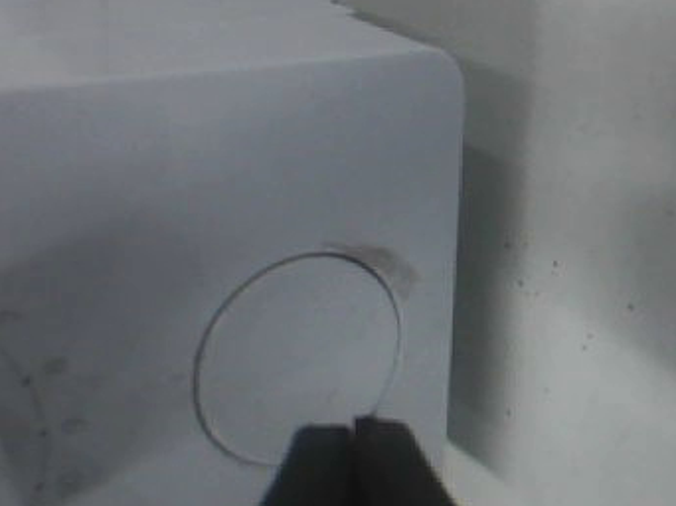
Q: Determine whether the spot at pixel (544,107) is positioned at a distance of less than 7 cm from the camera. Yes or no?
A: no
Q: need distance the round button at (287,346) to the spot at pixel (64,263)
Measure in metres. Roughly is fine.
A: 0.04 m
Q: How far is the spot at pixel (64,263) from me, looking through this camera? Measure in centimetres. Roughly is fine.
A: 13 cm
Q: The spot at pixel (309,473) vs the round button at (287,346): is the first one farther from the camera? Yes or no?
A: no
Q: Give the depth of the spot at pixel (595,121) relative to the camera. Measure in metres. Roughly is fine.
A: 0.16 m
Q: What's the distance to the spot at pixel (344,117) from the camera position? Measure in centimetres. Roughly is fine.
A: 15 cm
